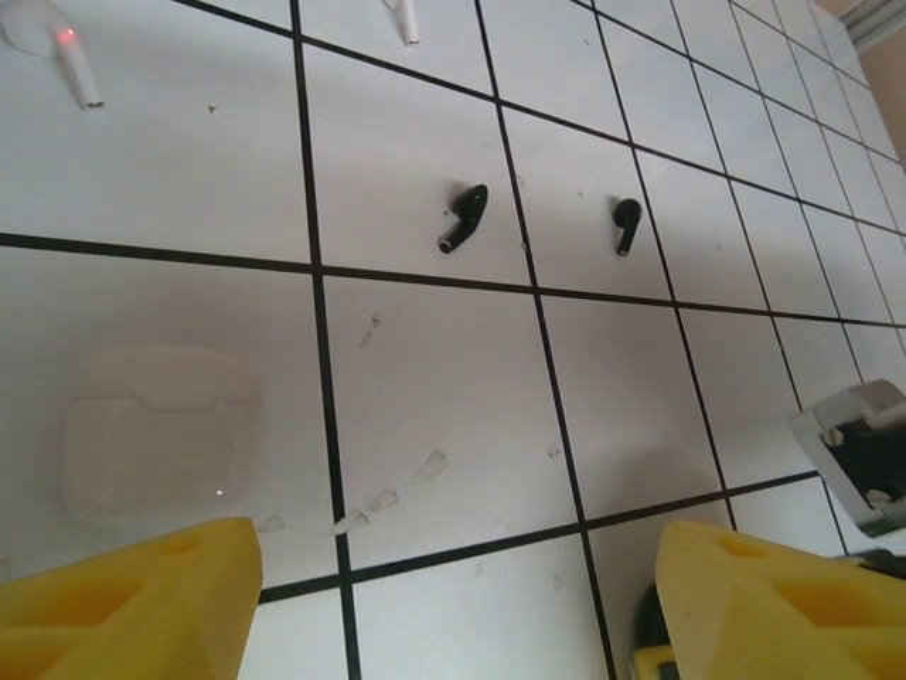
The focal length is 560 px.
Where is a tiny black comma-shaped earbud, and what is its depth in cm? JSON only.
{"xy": [463, 216], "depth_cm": 23.2}
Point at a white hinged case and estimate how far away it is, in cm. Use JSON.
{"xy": [855, 455], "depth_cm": 16.4}
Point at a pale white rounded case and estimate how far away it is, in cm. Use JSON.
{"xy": [162, 431], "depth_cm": 15.2}
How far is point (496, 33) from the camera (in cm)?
29.0
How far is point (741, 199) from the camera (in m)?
0.383
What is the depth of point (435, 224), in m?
0.228
